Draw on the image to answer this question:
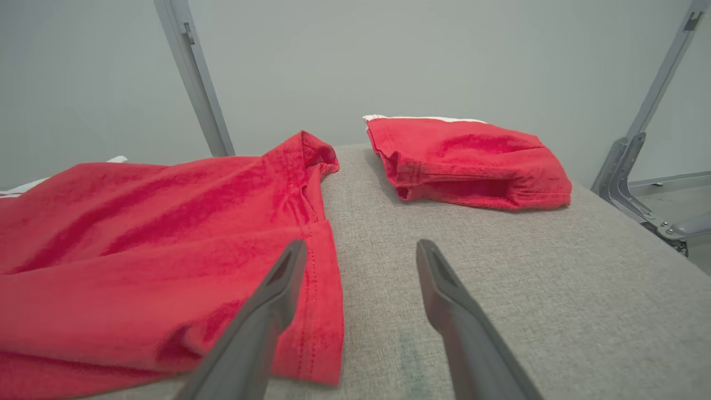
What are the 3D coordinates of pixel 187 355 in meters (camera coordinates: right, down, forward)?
(-0.073, 0.059, 0.119)

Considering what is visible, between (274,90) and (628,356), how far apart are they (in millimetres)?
623

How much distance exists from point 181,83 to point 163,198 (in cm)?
45.6

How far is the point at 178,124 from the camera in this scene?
1.952 feet

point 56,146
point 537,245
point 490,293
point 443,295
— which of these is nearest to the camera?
point 443,295

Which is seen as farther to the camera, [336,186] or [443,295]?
[336,186]

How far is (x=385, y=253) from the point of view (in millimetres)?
182

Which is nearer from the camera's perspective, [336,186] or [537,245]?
[537,245]

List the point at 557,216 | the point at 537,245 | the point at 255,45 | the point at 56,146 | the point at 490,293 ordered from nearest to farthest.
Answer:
the point at 490,293 → the point at 537,245 → the point at 557,216 → the point at 255,45 → the point at 56,146

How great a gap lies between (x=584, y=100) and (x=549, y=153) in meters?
0.535

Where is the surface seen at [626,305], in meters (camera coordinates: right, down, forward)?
(0.155, 0.048, 0.149)

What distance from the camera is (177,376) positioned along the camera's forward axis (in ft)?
0.407

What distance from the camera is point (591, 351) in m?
0.129

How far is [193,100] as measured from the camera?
0.572 metres

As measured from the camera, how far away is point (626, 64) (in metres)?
0.545

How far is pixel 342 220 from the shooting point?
212 mm

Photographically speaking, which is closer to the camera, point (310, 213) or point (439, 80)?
point (310, 213)

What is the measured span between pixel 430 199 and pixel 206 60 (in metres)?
0.537

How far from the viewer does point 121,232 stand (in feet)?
0.635

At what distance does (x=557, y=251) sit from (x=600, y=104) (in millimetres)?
657

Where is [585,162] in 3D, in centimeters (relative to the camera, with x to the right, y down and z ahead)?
(60.1, -15.3, 69.1)

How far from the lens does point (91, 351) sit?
112 mm

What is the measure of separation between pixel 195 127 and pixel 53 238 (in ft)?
1.616
